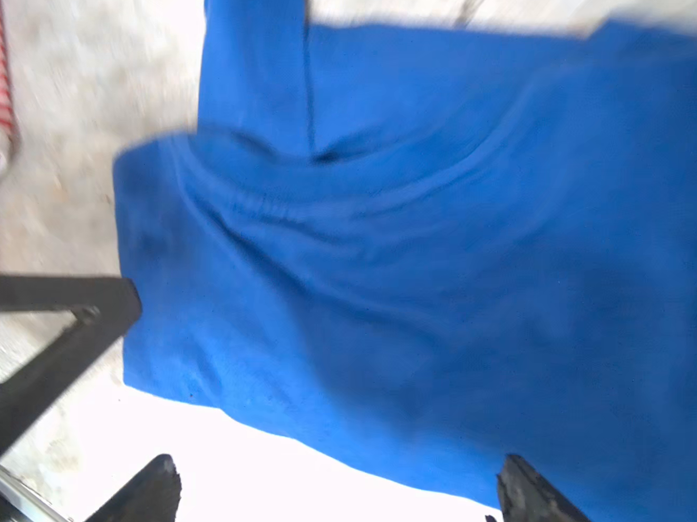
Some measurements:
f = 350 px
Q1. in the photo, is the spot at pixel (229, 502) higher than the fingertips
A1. No.

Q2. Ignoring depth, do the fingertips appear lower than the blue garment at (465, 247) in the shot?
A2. Yes.

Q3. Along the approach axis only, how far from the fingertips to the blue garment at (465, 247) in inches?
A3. Around 3.1 inches.

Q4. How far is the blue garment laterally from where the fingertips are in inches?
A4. Right 2.4 inches.

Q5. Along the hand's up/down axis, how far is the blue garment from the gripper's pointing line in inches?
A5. Up 1.1 inches.

